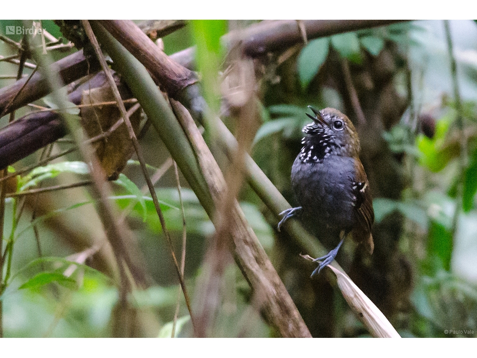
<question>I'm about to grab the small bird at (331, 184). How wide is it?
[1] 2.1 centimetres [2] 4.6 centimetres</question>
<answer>2</answer>
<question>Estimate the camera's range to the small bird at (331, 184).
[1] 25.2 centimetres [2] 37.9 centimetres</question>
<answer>2</answer>
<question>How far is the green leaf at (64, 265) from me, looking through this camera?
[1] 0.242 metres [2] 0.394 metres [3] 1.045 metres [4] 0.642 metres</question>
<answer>2</answer>
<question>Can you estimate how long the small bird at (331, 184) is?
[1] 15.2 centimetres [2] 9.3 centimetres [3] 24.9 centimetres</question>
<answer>2</answer>
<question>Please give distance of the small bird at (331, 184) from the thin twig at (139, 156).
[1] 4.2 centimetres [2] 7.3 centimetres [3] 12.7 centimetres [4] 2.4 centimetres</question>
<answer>3</answer>
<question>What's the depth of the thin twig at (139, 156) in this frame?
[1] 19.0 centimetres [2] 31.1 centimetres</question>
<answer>2</answer>
